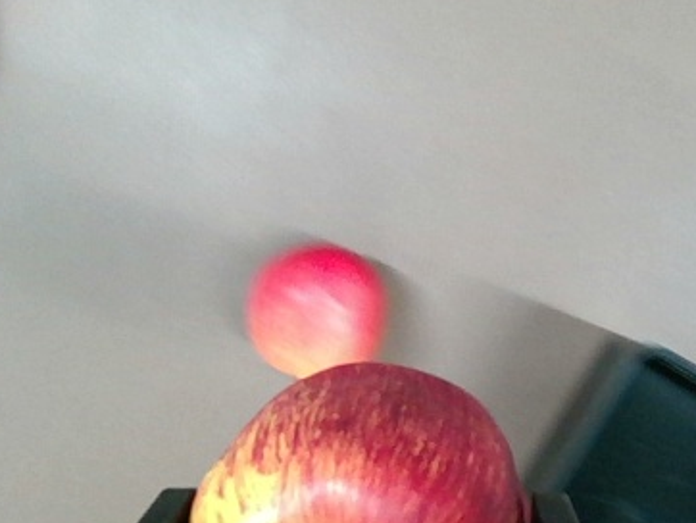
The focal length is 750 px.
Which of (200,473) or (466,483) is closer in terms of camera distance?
(466,483)

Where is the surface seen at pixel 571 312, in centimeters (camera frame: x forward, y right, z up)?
(43.8, 13.5, -3.1)

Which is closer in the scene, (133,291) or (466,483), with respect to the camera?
(466,483)

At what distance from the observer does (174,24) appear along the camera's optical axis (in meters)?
0.473

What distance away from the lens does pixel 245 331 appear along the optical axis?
478 mm

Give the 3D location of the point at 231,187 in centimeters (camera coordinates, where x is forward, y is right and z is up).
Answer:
(47.3, -7.2, 4.6)

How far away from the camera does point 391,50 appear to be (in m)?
0.448

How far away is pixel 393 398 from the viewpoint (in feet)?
0.469

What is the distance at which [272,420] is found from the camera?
0.475 ft

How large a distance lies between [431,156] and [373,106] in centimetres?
4.6

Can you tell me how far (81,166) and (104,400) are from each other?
152 millimetres

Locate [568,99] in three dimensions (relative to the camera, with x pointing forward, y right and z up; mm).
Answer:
(431, 130, 96)

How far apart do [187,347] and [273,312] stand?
0.106 metres

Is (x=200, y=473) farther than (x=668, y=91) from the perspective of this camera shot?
Yes

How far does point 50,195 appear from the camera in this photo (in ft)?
1.628

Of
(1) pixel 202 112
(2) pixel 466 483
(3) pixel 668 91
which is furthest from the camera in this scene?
(1) pixel 202 112

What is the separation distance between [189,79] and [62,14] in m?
0.094

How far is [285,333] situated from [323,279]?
3.5cm

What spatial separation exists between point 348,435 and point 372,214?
32.9 cm

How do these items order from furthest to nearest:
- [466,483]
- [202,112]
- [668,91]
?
[202,112] → [668,91] → [466,483]

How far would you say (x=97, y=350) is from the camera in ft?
1.631

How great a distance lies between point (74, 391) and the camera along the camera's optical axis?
50.2 cm

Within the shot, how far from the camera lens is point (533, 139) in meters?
0.436
